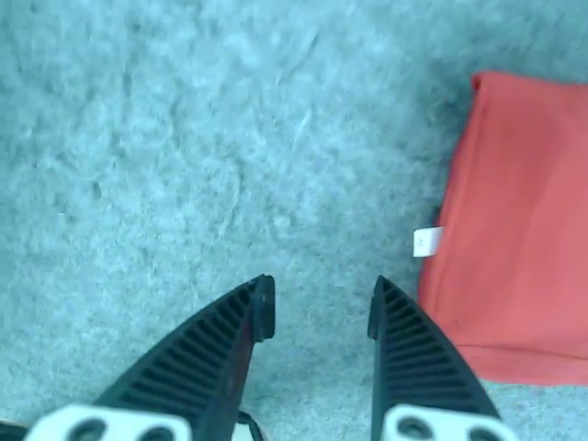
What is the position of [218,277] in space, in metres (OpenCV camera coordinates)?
(-0.051, 0.033, 0.247)

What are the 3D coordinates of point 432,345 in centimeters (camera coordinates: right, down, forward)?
(3.0, 2.9, 9.7)

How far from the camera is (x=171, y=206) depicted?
0.233 metres

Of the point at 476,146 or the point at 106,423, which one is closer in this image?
the point at 106,423

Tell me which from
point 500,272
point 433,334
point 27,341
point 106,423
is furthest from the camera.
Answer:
point 27,341

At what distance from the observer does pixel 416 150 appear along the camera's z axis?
8.92 inches

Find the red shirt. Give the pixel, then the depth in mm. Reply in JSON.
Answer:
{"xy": [524, 230], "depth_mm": 217}

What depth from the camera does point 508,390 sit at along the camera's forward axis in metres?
0.279

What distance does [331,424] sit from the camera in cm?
28.4

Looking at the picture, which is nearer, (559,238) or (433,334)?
(433,334)

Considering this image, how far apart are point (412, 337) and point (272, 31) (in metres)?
0.168

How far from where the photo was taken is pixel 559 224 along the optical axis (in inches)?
8.57

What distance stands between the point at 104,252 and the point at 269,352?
11.7 cm

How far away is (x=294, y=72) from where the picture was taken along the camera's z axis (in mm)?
213

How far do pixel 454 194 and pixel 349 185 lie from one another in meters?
0.055

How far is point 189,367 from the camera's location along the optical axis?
0.294ft

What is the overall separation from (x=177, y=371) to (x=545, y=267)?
209mm

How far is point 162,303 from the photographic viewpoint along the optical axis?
25.2 cm
